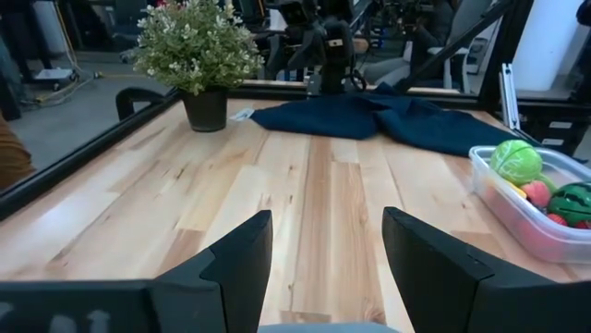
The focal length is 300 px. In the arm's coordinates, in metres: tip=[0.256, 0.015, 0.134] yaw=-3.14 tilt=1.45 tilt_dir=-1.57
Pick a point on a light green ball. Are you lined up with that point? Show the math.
Light green ball: pixel (515, 160)
Going straight down, the gripper lands: below the image
Error right in the image ≈ 0.232 m
Error up in the image ≈ 0.211 m
Image right, in the arm's axes = (cos(yaw), sin(yaw)) = (cos(-3.14), sin(-3.14)) = (-1.000, -0.002)
Image up, in the arm's axes = (-sin(yaw), cos(yaw)) = (0.002, -1.000)
Move = error right × image right + error up × image up = 0.232 × (-1.000, -0.002) + 0.211 × (0.002, -1.000) = (-0.232, -0.211) m
New position = tip + move = (0.256, 0.015) + (-0.232, -0.211) = (0.024, -0.196) m
Length of the move = √((-0.232)² + (-0.211)²) = 0.314 m
Lined up (within 0.02 m)? 0.314 ≥ 0.02, so no
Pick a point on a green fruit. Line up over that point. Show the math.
Green fruit: pixel (569, 204)
Going straight down, the gripper lands: below the image
Error right in the image ≈ 0.266 m
Error up in the image ≈ 0.164 m
Image right, in the arm's axes = (cos(yaw), sin(yaw)) = (cos(-3.14), sin(-3.14)) = (-1.000, -0.002)
Image up, in the arm's axes = (-sin(yaw), cos(yaw)) = (0.002, -1.000)
Move = error right × image right + error up × image up = 0.266 × (-1.000, -0.002) + 0.164 × (0.002, -1.000) = (-0.266, -0.165) m
New position = tip + move = (0.256, 0.015) + (-0.266, -0.165) = (-0.010, -0.150) m
Length of the move = √((-0.266)² + (-0.165)²) = 0.313 m
Lined up before moving (within 0.02 m)? 0.313 ≥ 0.02, so no
